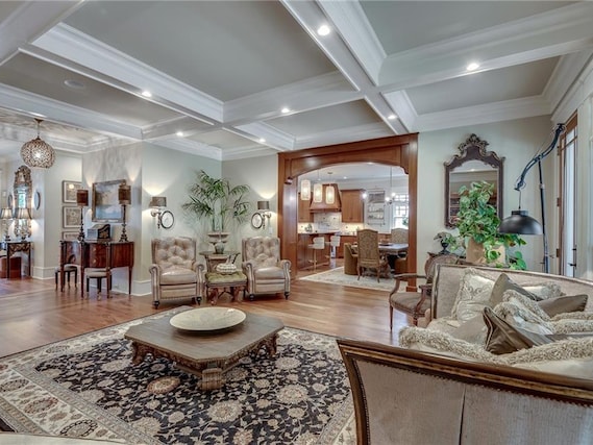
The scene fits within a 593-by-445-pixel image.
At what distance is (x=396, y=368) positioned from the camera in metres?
0.99

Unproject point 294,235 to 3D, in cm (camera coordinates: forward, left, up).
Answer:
(688, 6, -28)

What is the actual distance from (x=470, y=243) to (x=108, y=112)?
527 centimetres

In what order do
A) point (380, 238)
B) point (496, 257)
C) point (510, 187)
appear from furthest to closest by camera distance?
1. point (380, 238)
2. point (510, 187)
3. point (496, 257)

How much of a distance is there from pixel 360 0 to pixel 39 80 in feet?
12.0

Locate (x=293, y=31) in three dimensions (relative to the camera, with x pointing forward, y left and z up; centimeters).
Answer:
(276, 3, 169)

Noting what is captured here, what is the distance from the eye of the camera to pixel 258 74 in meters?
3.58

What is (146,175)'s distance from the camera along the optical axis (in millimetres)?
5477

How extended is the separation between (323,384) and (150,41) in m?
3.41

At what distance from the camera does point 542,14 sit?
2732 mm

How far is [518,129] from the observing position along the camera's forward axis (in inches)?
180

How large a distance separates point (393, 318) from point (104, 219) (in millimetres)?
5404

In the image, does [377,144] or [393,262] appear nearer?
[377,144]

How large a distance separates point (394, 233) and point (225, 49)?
22.3 feet

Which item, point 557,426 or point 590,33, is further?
point 590,33

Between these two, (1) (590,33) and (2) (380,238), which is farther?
(2) (380,238)

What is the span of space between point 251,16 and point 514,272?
9.61 ft

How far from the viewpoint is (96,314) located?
4.14m

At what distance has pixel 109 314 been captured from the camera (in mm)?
4165

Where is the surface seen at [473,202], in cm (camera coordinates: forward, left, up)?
(346, -191, 21)

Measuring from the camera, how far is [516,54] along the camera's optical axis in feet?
9.47

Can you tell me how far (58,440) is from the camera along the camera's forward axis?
1076 millimetres

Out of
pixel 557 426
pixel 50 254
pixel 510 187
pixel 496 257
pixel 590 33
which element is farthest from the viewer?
pixel 50 254
